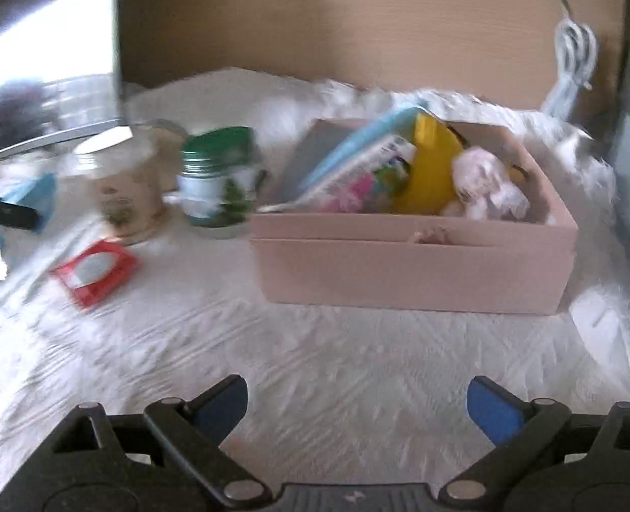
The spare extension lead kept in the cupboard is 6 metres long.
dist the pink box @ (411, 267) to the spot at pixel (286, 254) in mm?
72 mm
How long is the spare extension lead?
The spare extension lead is 6 metres long.
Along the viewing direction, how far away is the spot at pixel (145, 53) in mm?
463 mm
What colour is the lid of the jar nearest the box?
Green.
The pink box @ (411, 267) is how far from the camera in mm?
208 mm
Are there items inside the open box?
Yes, several items.
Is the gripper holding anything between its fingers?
No, the space between the gripper's fingers is empty.
